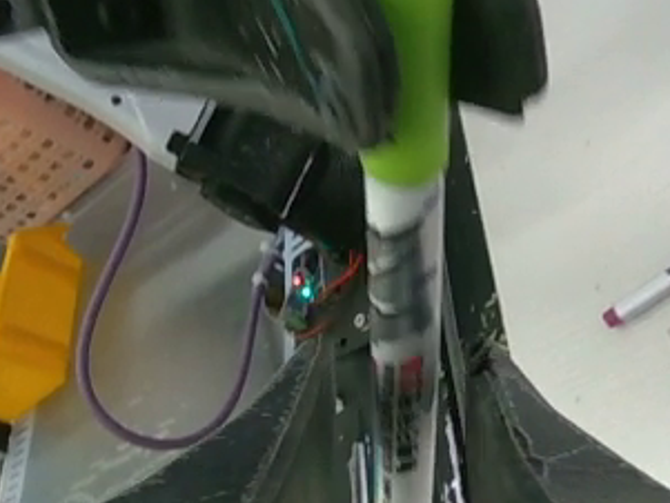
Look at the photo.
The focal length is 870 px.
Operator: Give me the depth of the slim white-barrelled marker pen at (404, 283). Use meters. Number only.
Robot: 0.113
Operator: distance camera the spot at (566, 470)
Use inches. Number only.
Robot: 3.4
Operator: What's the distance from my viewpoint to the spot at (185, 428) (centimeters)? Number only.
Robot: 64.8
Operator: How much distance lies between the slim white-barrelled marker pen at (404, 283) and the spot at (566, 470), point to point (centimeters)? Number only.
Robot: 3.5
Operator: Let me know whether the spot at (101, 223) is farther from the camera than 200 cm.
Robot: no
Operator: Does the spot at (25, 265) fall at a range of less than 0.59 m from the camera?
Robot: no
